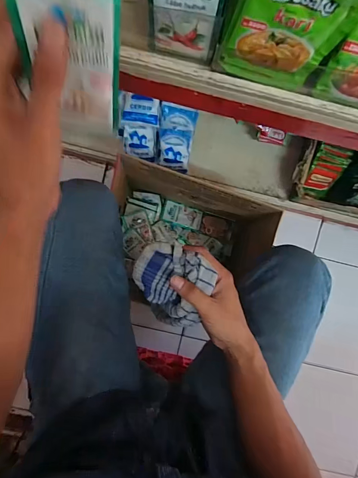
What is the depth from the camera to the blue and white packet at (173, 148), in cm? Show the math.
Edges: (178, 129), (178, 171)
Real size across the view ≈ 9.7 cm
Apparent size = 171 - 129 = 42 px
Focal length ≈ 310 px
Distance from the camera = focal length · real size / apparent size = 310 · 9.7 / 42 = 71.6 cm
